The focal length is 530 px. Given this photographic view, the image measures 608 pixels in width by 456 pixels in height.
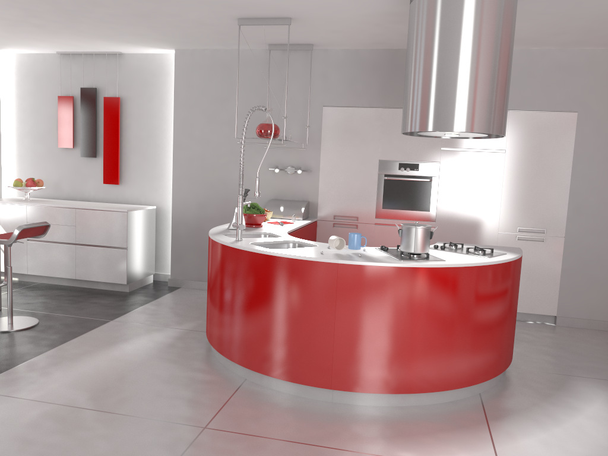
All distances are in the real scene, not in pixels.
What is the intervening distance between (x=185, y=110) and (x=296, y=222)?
6.15 feet

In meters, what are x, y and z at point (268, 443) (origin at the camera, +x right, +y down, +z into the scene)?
(-0.18, 1.10, 2.68)

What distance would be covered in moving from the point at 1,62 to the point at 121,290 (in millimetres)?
3261

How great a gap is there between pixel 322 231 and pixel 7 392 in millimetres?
3221

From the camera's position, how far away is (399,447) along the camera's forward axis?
269cm

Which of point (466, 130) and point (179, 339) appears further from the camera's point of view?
point (179, 339)

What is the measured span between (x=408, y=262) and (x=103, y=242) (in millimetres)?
3676

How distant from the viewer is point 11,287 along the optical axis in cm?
431

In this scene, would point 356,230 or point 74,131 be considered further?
point 74,131

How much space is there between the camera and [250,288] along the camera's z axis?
3.34 m

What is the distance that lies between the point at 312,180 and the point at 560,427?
3.27m

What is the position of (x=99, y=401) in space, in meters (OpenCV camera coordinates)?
(-1.18, 1.01, 3.05)

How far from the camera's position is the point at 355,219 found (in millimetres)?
5427

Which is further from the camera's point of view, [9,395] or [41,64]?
[41,64]

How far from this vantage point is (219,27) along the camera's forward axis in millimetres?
4656

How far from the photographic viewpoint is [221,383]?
338cm

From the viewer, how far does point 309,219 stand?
5.31 metres

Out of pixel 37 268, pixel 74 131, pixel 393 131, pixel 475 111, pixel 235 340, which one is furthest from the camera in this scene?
pixel 74 131

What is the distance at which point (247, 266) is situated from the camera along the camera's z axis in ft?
11.0

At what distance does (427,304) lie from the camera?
10.1 ft

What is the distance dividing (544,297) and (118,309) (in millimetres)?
4072

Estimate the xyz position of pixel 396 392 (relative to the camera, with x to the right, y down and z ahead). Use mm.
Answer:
(547, 976, 3119)

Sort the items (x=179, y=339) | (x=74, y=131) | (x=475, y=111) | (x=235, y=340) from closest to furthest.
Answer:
(x=475, y=111) < (x=235, y=340) < (x=179, y=339) < (x=74, y=131)
